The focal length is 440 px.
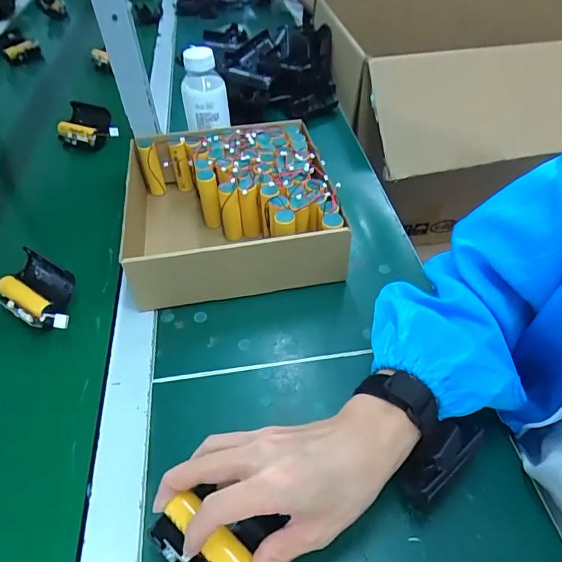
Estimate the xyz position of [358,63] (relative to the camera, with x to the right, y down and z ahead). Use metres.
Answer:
(0.156, -0.435, 0.885)

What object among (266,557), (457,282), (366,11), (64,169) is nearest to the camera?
(266,557)

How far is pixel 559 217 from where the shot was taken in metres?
0.304

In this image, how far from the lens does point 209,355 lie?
43.2 cm

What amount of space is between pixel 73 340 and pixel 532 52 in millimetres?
749

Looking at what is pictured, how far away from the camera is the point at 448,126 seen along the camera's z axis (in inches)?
26.01

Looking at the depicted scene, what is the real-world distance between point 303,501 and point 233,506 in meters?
0.041

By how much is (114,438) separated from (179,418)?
2.18 inches

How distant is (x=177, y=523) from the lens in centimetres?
28.8

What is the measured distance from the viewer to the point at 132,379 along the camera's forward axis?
0.412 metres

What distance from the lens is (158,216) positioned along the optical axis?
589 millimetres

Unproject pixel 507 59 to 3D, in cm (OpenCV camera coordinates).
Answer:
(33.8, -33.1, 66.1)

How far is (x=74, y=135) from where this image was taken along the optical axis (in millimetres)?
713

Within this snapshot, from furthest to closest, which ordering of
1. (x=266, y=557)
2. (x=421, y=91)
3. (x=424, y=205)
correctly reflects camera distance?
(x=424, y=205), (x=421, y=91), (x=266, y=557)

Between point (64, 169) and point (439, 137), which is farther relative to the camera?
point (64, 169)

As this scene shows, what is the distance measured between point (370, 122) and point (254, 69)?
0.253 metres

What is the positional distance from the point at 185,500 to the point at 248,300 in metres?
0.227

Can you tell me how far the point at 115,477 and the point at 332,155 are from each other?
1.782 feet

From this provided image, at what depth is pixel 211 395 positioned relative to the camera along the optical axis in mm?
407

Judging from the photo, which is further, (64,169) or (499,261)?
(64,169)

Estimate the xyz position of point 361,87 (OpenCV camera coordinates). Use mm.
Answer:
(126, -302, 692)

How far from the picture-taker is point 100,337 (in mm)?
473

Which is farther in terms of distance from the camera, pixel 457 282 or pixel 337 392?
pixel 337 392
